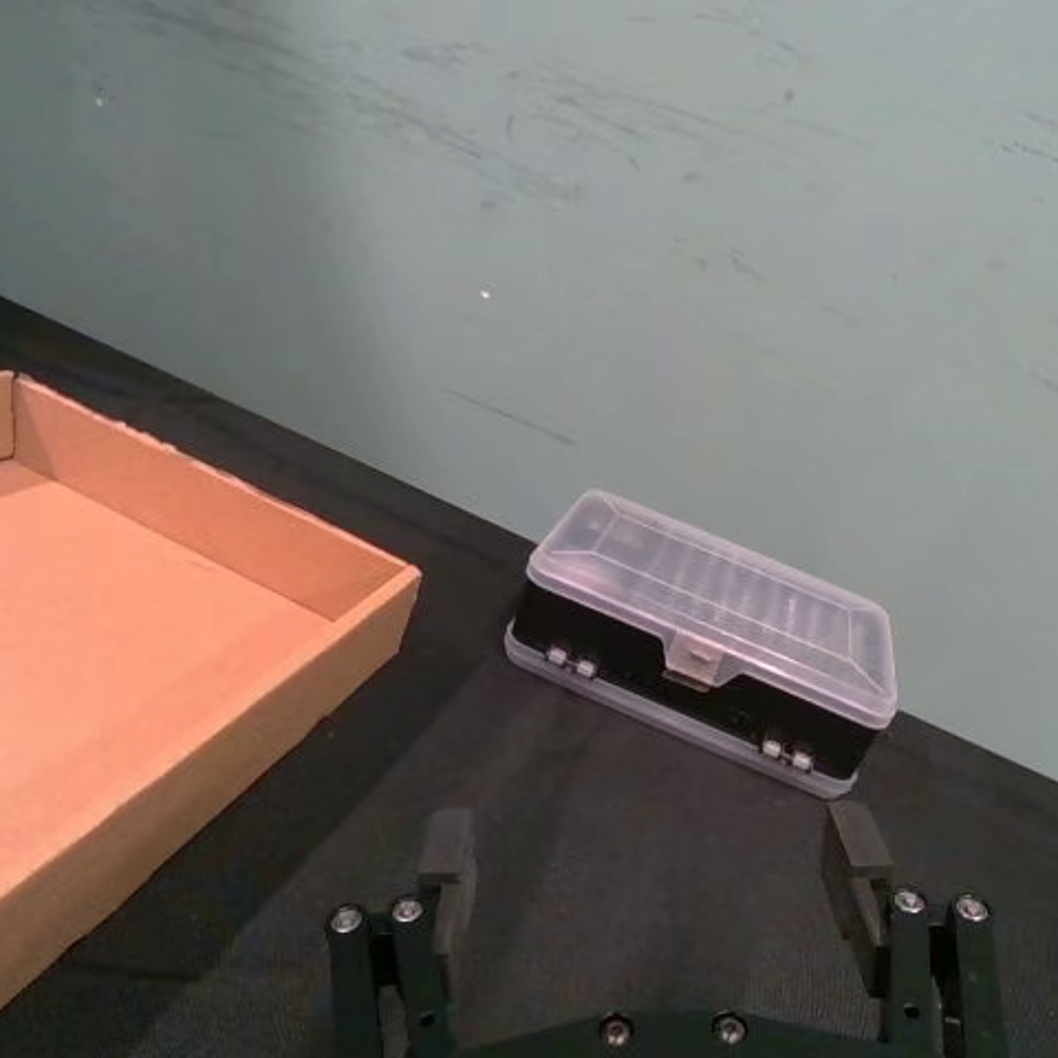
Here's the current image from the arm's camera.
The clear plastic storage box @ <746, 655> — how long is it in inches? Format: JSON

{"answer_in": 6.0}

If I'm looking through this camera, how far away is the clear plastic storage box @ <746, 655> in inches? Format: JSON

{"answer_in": 13.2}

